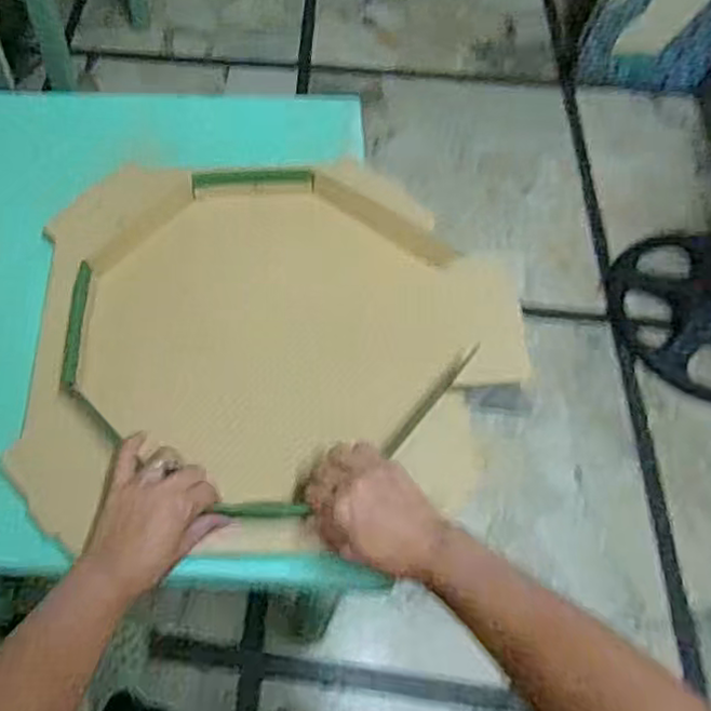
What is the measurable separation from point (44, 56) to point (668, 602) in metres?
1.504

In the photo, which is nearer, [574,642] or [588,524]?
[574,642]

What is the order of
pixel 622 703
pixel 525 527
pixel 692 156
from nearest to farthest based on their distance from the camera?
pixel 622 703
pixel 525 527
pixel 692 156

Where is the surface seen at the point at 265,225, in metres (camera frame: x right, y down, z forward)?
(-0.112, -0.159, 0.806)

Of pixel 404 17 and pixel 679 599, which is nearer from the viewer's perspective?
pixel 679 599

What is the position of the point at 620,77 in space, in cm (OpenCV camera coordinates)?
(67.9, -74.6, 186.2)

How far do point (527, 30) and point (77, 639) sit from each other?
6.599 feet

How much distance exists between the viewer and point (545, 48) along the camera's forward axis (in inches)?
77.44

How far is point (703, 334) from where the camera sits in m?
1.607

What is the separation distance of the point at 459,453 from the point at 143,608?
64.1 centimetres

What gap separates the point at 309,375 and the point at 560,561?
733mm

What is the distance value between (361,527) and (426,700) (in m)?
0.861

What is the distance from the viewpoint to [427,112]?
1820mm

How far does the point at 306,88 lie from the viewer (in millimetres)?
1804

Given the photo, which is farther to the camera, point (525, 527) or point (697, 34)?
point (697, 34)

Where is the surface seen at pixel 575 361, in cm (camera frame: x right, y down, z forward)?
(42.8, -1.0, 155.1)

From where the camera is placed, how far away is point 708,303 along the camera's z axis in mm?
1652

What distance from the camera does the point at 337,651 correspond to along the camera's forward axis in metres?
1.346

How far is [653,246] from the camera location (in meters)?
1.728

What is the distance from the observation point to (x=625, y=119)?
6.022 ft

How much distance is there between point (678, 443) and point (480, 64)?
1080 mm

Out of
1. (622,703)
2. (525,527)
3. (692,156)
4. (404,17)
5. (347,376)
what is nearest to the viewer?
(622,703)

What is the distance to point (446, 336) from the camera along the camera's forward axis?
2.824 feet
